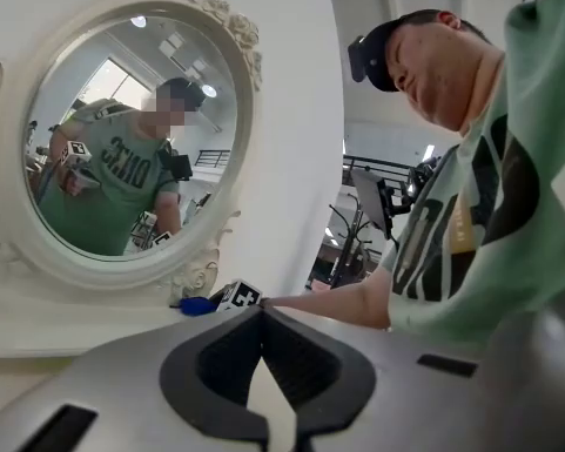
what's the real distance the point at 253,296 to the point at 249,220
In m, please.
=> 0.283 m
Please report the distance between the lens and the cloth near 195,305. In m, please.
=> 0.420 m
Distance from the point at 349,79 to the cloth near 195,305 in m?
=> 5.863 m
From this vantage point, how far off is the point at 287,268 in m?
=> 1.105 m
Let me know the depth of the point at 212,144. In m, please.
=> 0.425 m
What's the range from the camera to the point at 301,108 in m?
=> 0.689 m
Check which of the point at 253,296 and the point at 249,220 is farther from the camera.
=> the point at 249,220
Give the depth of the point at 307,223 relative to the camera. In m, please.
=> 1.191 m
